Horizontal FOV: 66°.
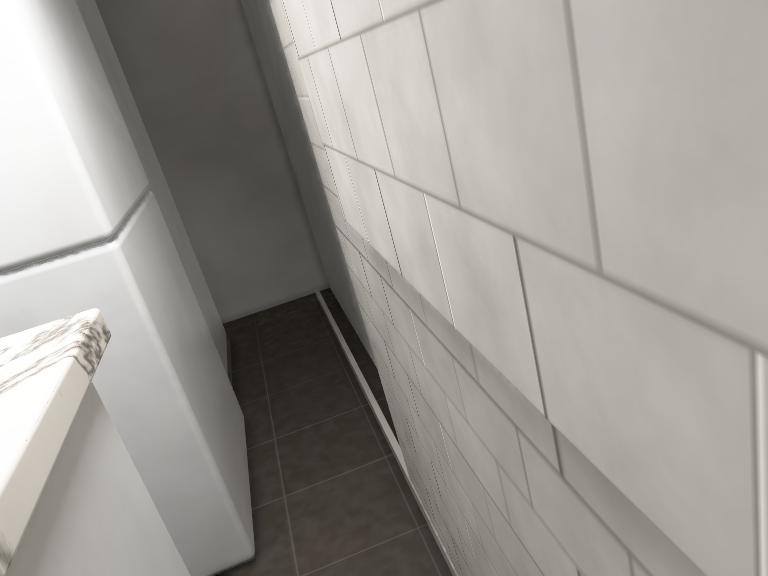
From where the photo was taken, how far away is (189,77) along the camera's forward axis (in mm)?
2620

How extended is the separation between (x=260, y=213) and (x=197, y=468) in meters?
1.739

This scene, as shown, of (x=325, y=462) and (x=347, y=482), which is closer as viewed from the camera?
(x=347, y=482)

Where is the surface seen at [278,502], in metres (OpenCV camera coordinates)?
(-0.291, 0.592, 1.632)

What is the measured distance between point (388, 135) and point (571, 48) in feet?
0.957

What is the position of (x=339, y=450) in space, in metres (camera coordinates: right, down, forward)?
(-0.134, 0.489, 1.780)

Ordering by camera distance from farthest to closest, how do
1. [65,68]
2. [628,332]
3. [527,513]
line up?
[65,68] → [527,513] → [628,332]

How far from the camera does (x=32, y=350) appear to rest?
0.717m

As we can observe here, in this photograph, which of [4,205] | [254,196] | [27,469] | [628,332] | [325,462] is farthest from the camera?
[254,196]

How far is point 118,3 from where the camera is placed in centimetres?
246.7

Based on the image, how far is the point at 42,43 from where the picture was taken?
43.25 inches

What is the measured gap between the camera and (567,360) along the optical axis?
0.297 m

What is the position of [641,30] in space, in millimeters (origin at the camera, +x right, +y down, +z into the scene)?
(75, -75, 173)

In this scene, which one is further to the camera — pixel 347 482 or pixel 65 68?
pixel 347 482

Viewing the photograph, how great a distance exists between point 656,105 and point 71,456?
0.696 m

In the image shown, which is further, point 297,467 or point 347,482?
point 297,467

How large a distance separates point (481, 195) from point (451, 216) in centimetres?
6.6

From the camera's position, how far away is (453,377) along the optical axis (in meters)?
0.662

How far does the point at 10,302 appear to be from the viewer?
1.125 m

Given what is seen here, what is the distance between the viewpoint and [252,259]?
2.938 meters

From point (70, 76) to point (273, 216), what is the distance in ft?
5.506

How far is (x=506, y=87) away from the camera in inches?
10.39

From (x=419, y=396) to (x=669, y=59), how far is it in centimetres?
80.3
